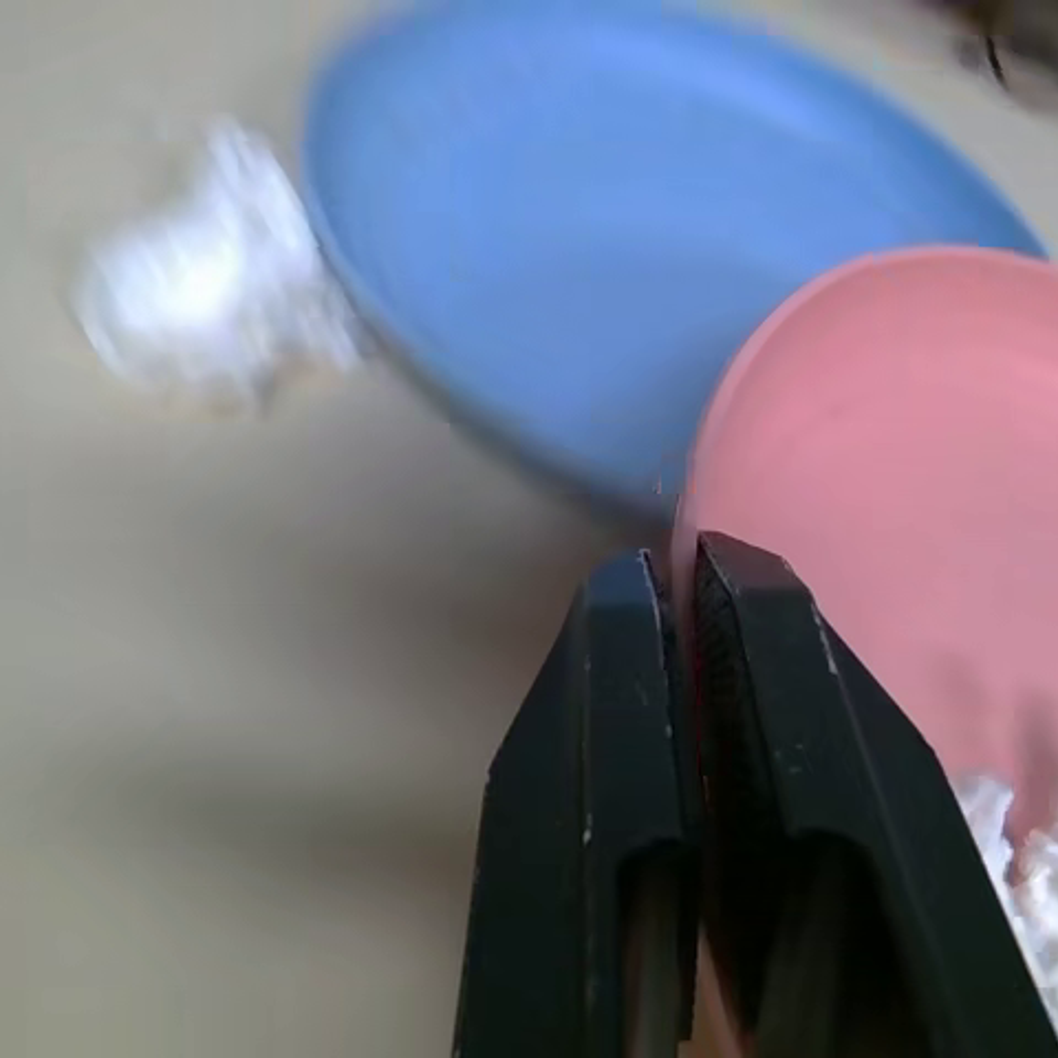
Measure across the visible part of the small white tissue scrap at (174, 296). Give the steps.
True size ~ 5.0 cm
Opposite edges: (88, 337), (311, 232)
Size in the image = sqrt((311 - 88)**2 + (337 - 232)**2) = 246 px
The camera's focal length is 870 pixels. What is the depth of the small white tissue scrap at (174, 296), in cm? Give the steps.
Depth = focal length * true size / size in the image = 870 * 5.0 / 246 = 17.7 cm
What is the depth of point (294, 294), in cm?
16.8
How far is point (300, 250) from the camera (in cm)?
16.9
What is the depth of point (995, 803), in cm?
12.1
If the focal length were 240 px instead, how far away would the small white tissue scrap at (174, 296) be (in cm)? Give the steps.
Depth = focal length * true size / size in the image = 240 * 5.0 / 246 = 4.9 cm
